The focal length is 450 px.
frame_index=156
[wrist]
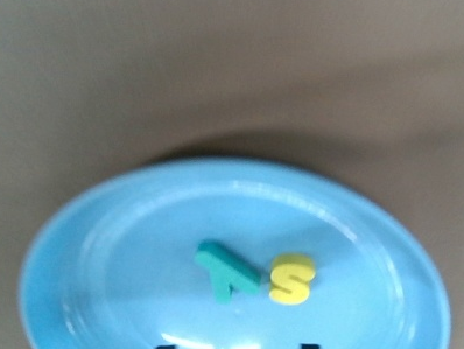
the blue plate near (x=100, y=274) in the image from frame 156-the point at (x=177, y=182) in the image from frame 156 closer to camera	point at (x=177, y=182) in the image from frame 156
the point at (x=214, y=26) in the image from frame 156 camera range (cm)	16.1
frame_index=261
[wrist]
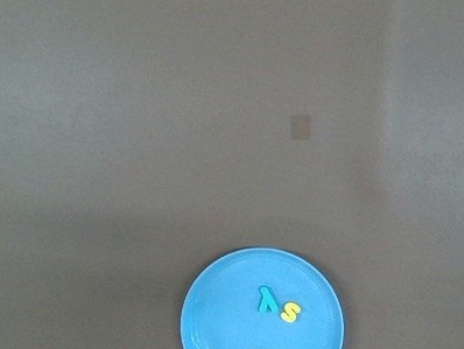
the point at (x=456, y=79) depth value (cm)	52.2
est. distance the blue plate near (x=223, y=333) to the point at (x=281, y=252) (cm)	12.8
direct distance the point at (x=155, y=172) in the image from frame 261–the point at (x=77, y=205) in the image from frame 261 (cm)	11.0
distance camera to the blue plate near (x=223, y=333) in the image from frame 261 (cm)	55.7
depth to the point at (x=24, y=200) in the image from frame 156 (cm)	20.8
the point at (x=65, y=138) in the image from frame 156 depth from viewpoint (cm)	19.0
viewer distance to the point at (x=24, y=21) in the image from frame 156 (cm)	16.8
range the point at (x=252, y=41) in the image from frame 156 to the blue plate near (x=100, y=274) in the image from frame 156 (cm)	13.0
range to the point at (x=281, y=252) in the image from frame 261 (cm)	53.4
